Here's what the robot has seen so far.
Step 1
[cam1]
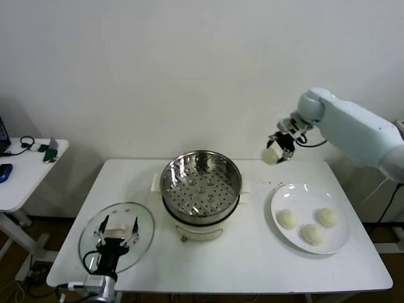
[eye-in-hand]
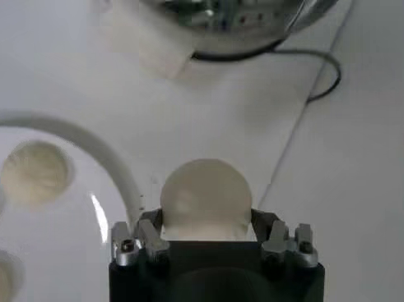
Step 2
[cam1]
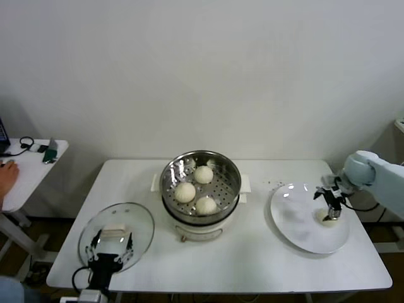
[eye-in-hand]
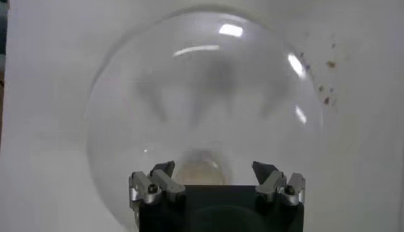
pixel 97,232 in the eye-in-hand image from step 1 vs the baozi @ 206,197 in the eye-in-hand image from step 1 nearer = the baozi @ 206,197 in the eye-in-hand image from step 1
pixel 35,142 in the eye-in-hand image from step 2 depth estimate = 10.4 inches
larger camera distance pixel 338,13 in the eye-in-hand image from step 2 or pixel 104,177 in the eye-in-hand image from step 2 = pixel 338,13 in the eye-in-hand image from step 2
